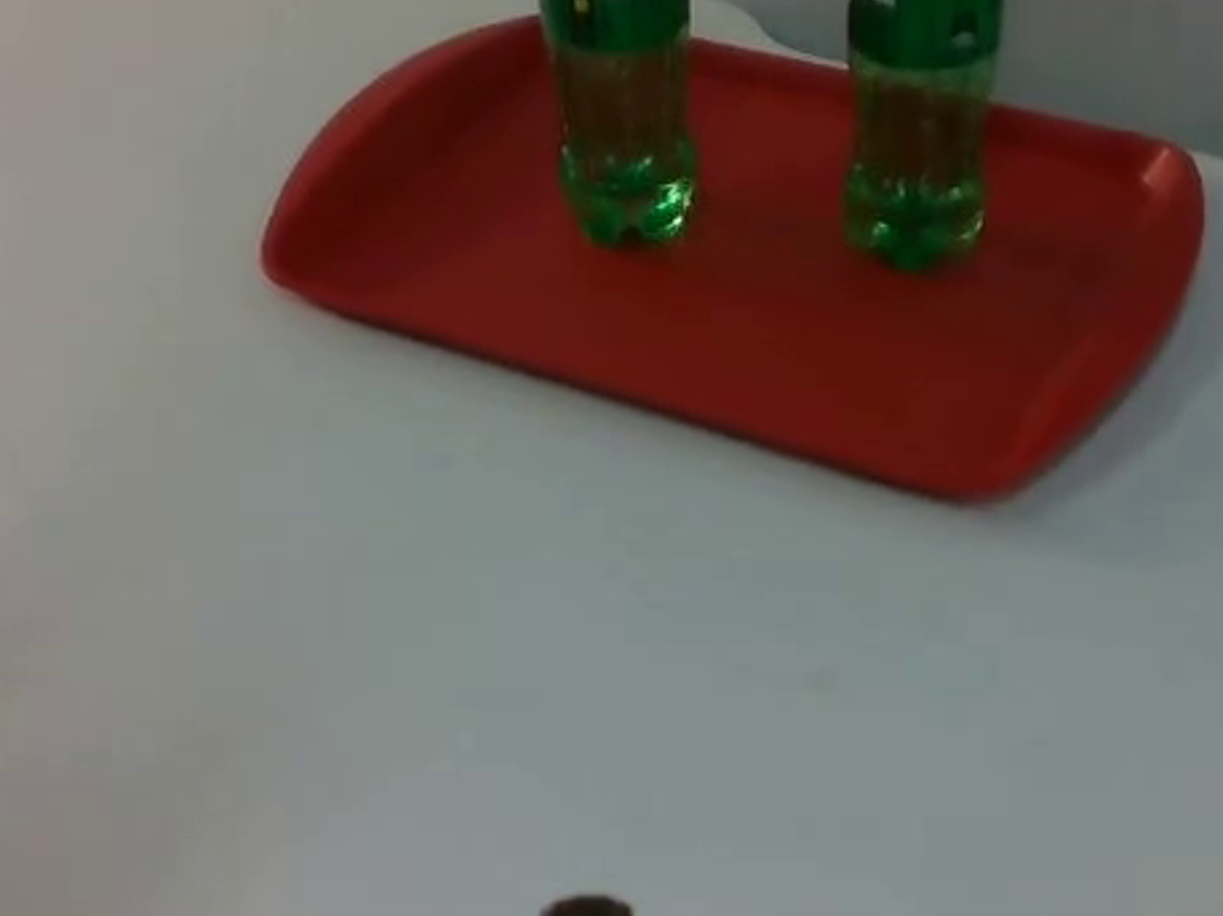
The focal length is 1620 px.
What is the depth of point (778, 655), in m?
0.549
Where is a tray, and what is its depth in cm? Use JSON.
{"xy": [765, 329], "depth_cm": 67.0}
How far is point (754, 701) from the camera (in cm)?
53.5
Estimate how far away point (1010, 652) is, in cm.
54.6
